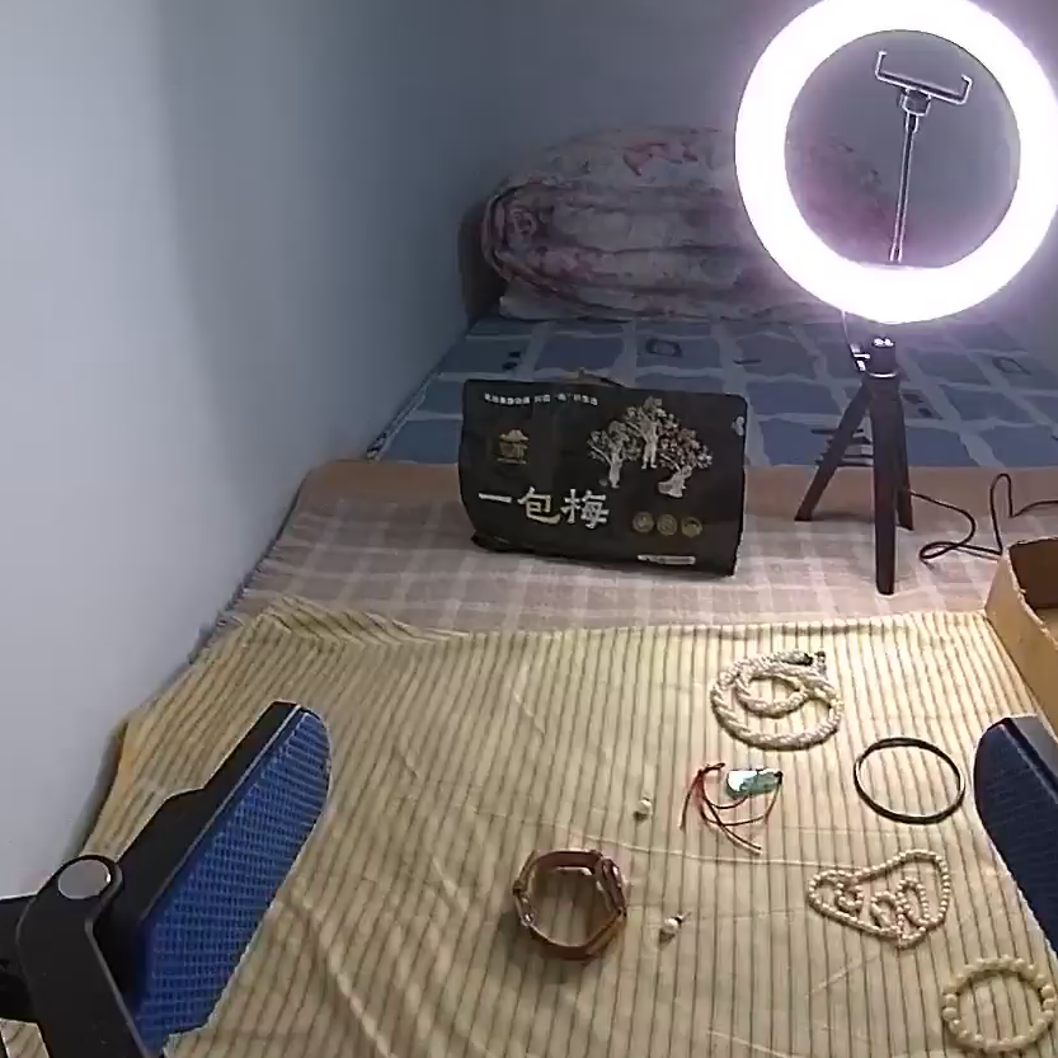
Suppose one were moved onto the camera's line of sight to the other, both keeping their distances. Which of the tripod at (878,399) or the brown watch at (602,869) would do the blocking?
the brown watch

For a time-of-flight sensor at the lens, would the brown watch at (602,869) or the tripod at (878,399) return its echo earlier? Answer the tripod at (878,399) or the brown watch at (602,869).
the brown watch

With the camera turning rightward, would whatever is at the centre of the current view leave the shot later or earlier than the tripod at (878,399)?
earlier

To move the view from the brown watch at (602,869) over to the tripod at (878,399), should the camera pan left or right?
right

